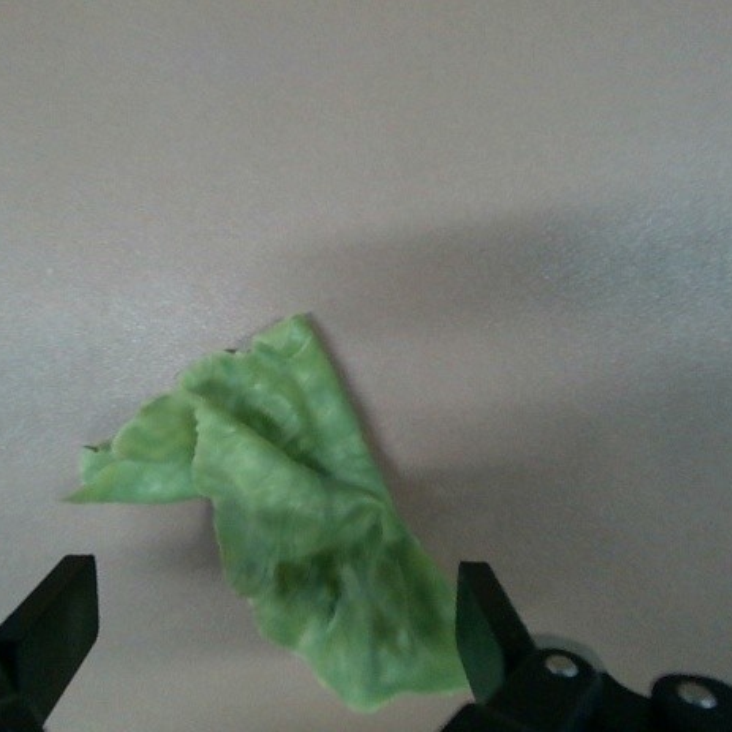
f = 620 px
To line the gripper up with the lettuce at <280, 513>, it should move 0.0cm right and 1.9cm up.
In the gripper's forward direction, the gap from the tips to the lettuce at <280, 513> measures 0.8cm.
